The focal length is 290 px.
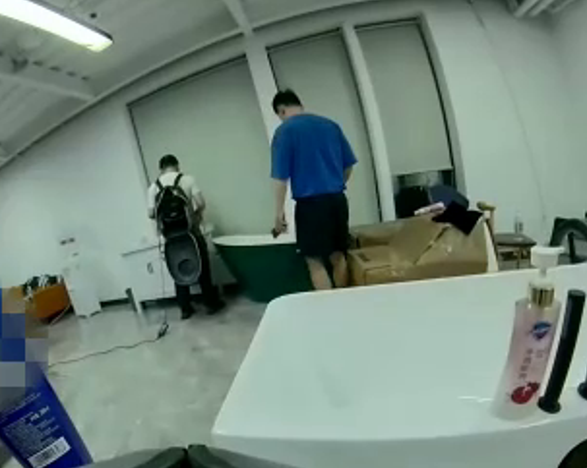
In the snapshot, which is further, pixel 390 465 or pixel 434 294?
pixel 434 294

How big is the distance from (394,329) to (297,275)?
1.857m

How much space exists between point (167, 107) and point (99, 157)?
1.067 meters

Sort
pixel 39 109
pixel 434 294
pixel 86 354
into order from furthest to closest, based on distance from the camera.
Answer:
1. pixel 39 109
2. pixel 86 354
3. pixel 434 294

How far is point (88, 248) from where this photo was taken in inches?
129.71

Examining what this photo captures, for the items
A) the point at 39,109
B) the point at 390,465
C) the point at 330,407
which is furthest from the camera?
the point at 39,109

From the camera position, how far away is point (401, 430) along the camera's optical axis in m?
0.400

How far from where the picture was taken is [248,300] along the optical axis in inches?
111.35

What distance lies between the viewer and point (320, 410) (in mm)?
463

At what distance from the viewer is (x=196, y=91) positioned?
3.250 metres

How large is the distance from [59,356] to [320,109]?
363.8 centimetres

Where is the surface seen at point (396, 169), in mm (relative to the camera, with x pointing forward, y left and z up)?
(3265, -1083, 687)

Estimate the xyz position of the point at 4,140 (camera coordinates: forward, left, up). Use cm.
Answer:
(290.6, 388.9, 166.1)

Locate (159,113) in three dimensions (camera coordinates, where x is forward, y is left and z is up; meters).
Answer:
(3.278, 1.494, 1.533)

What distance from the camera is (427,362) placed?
57.9 centimetres

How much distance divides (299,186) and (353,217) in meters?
1.529

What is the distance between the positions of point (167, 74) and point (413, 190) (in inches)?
117.01

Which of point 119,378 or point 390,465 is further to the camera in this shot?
point 119,378

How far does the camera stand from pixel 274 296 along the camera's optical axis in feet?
8.804

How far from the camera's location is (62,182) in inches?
126.44

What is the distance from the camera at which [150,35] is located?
2639mm

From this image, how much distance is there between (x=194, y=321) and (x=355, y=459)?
2.320 meters

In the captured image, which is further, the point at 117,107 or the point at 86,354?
the point at 117,107
